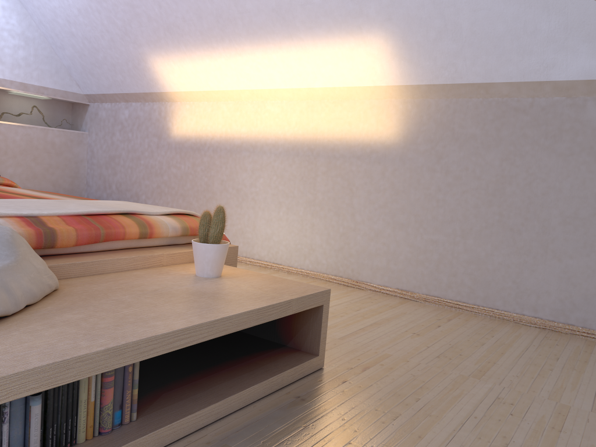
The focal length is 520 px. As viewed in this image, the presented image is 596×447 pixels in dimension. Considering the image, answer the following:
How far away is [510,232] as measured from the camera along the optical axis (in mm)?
2883

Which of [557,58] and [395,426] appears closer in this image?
[395,426]

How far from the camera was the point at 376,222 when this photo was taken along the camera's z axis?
334 centimetres

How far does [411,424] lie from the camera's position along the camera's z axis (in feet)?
5.10

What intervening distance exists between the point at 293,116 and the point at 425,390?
2.36 meters

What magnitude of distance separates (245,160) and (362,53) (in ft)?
4.15

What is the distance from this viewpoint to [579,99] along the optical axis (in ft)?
8.77

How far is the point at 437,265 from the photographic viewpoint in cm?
313

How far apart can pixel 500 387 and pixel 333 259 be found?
174cm

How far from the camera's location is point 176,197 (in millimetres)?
4394

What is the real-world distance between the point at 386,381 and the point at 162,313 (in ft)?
2.91

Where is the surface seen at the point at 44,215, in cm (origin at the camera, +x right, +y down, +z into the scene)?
(-92, -3, 187)

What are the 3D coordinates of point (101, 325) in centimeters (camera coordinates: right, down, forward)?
(-49, 25, 129)

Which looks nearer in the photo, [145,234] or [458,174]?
[145,234]

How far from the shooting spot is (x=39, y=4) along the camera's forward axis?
429cm

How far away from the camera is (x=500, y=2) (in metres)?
2.52

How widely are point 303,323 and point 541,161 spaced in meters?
1.69

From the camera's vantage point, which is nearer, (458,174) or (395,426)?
(395,426)

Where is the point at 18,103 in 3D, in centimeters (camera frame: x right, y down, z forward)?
(-259, -111, 477)

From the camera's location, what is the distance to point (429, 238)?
3150 mm

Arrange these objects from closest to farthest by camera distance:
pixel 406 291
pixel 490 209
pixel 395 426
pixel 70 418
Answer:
pixel 70 418
pixel 395 426
pixel 490 209
pixel 406 291

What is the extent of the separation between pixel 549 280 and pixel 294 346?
5.23 feet

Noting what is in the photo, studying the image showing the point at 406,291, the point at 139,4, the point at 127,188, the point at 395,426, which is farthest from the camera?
the point at 127,188
